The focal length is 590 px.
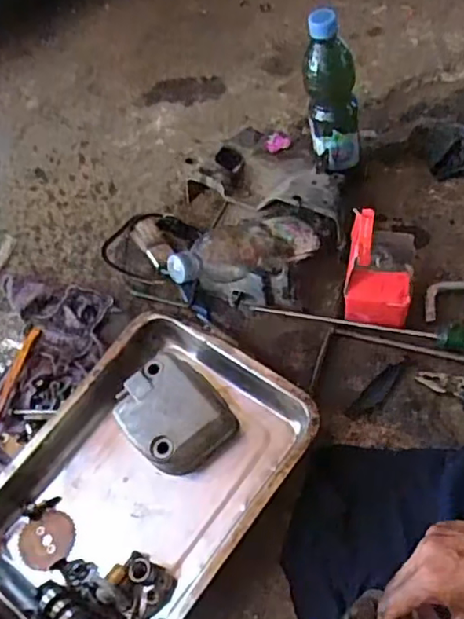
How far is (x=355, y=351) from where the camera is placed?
28.34 inches

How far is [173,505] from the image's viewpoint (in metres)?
0.653

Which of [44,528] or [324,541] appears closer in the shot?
[324,541]

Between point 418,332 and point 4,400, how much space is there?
515 millimetres

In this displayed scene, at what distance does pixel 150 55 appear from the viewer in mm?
1076

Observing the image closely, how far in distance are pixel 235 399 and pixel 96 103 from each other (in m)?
0.619

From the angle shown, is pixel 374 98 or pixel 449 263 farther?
pixel 374 98

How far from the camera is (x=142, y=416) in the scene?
650 mm

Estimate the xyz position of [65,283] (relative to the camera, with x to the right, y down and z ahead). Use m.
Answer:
(-0.217, -0.031, 0.840)

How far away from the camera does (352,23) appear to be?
3.399ft

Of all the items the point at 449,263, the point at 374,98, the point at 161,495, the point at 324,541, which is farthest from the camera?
the point at 374,98

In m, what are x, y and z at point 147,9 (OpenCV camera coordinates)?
(-0.141, -0.531, 1.148)

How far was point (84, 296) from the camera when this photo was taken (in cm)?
82.5

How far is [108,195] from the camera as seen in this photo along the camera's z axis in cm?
92.5

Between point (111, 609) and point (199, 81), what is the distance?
81.5 cm

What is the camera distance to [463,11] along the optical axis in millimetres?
1019

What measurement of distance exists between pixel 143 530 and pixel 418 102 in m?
0.754

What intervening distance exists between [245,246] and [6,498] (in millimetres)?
390

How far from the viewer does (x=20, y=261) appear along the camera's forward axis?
2.943ft

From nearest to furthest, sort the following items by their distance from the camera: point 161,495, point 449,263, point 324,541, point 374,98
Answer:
point 324,541 < point 161,495 < point 449,263 < point 374,98

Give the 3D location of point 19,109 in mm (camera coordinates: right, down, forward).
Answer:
(-346, -328, 1088)

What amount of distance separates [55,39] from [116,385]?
727mm
